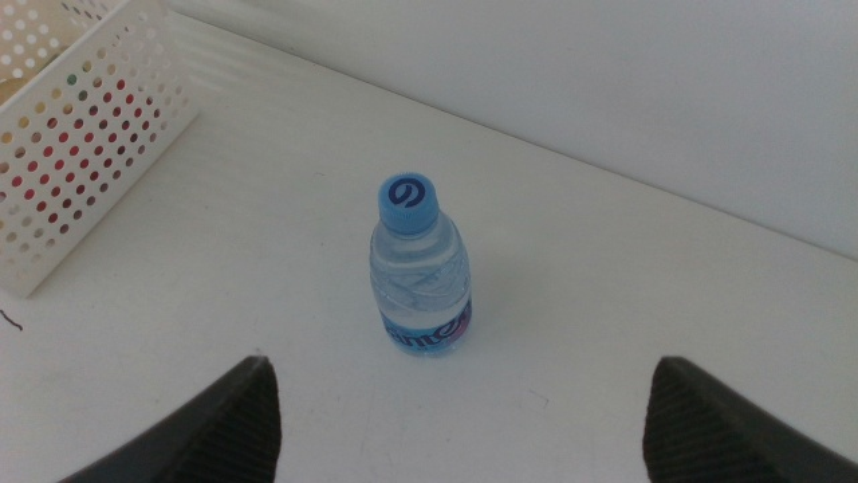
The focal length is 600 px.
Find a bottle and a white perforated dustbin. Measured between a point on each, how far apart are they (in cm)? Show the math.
Bottle: pixel (418, 269), depth ~ 34.3 cm
White perforated dustbin: pixel (81, 134), depth ~ 46.6 cm
Gap in the image plane ~ 27.7 cm
Depth gap = 46.6 - 34.3 = 12.3 cm
Total distance = sqrt(gap in the image plane**2 + depth gap**2) = sqrt(27.7**2 + 12.3**2) = 30.3 cm
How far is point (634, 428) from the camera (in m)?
0.407
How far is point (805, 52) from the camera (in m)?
0.375
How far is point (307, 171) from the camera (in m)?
0.541
